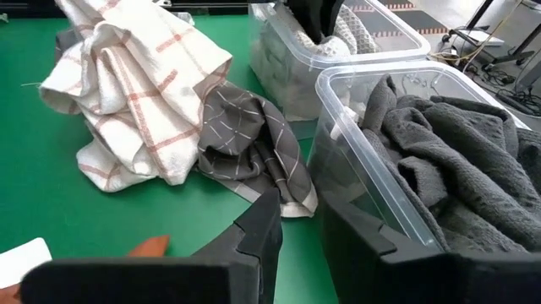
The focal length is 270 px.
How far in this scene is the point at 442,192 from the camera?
0.662 ft

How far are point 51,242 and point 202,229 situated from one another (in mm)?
144

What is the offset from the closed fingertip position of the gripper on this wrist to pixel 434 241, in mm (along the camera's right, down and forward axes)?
(90, 37, 60)

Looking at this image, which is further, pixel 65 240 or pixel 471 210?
pixel 65 240

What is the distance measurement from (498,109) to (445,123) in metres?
0.061

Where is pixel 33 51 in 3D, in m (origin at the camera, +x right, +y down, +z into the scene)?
(-0.394, -0.168, 0.445)

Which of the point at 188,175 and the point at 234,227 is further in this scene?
the point at 188,175

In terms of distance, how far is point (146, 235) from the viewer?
0.285m

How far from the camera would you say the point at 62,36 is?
0.389 meters

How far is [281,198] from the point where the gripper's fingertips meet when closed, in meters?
0.206

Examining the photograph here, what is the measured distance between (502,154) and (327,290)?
0.652 ft

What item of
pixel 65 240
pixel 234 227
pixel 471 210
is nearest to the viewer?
pixel 234 227

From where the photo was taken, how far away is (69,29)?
0.398 meters

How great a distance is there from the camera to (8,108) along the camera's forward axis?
14.25 inches

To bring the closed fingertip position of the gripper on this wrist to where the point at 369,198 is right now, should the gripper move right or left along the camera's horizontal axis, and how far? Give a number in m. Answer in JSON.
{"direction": "right", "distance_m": 0.073}

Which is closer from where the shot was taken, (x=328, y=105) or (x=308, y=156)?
(x=328, y=105)

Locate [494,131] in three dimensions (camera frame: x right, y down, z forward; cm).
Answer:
(19.2, -2.0, 23.7)

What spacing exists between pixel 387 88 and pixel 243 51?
343mm

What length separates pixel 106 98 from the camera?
0.271m

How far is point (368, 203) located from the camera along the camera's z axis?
0.242 m

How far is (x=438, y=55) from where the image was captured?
100.89 inches

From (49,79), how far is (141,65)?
0.273 feet

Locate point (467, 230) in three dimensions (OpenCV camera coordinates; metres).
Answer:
(0.124, 0.050, 0.174)

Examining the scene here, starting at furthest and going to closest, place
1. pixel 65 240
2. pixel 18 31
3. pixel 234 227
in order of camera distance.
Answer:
pixel 18 31, pixel 65 240, pixel 234 227

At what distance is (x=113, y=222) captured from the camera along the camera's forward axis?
0.288 m

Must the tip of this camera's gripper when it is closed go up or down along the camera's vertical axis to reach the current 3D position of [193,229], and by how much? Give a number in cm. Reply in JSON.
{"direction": "down", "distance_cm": 6.4}

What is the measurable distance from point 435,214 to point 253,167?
0.195 meters
